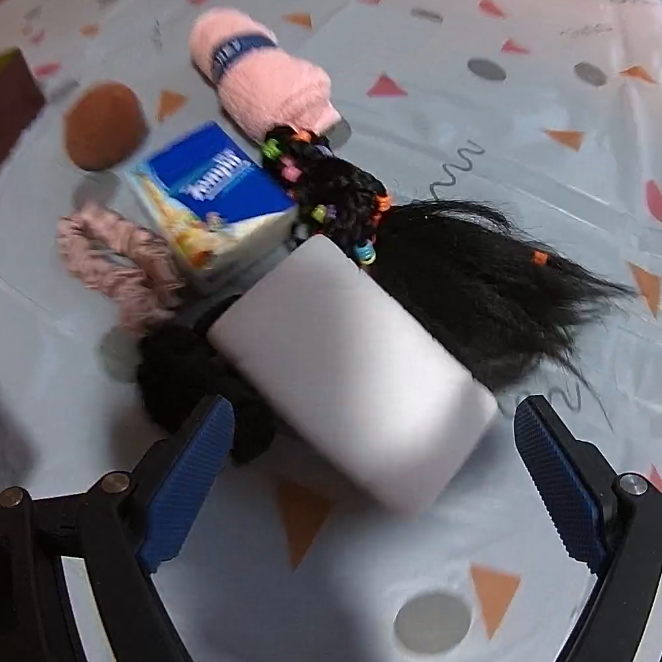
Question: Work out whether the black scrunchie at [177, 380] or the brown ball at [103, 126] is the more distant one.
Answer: The brown ball

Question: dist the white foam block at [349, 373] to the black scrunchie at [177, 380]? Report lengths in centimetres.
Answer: 6.0 cm

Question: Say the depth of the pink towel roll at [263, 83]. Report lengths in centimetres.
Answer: 18.1 cm

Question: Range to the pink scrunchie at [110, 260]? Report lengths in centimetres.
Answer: 15.3 cm

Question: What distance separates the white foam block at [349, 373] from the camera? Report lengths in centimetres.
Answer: 13.4 cm

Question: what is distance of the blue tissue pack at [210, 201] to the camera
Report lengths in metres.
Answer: 0.157 m

